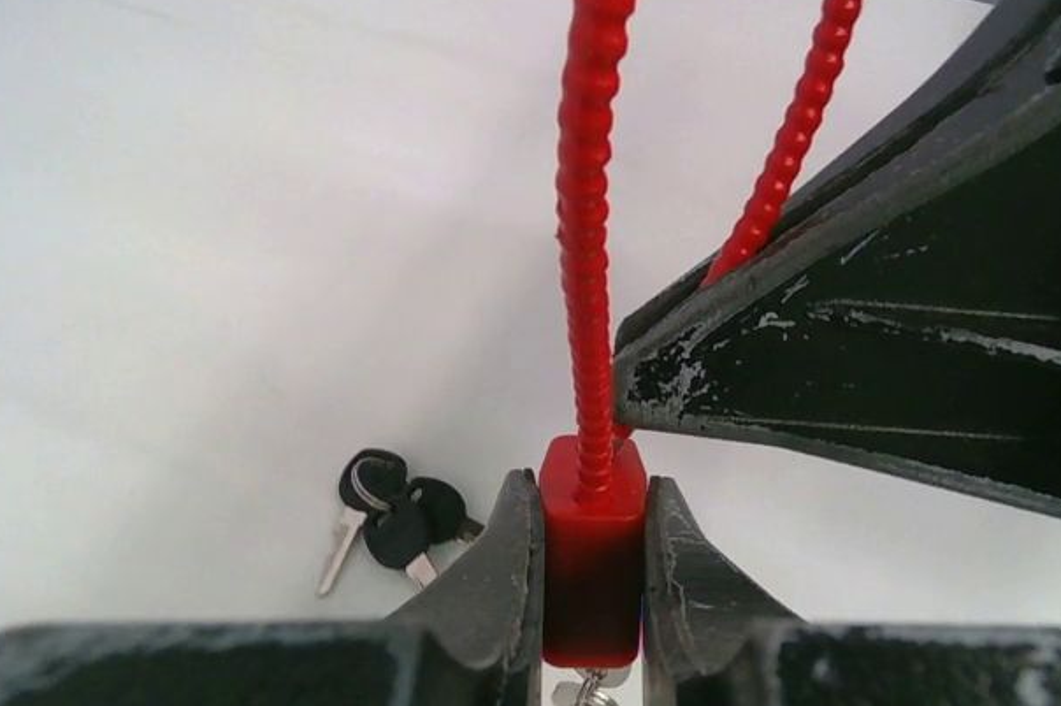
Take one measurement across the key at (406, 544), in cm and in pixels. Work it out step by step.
Physical span ~ 2.0 cm
Edges: (380, 564), (428, 529)
Apparent span = sqrt((428 - 380)**2 + (564 - 529)**2) = 59 px
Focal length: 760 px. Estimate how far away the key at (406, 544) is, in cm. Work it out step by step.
Distance = focal length * physical span / apparent span = 760 * 2.0 / 59 = 25.8 cm
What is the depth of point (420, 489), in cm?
26.7
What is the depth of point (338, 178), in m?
0.369
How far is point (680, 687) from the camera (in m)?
0.054
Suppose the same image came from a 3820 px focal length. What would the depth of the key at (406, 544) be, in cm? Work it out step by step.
Distance = focal length * physical span / apparent span = 3820 * 2.0 / 59 = 129.5 cm
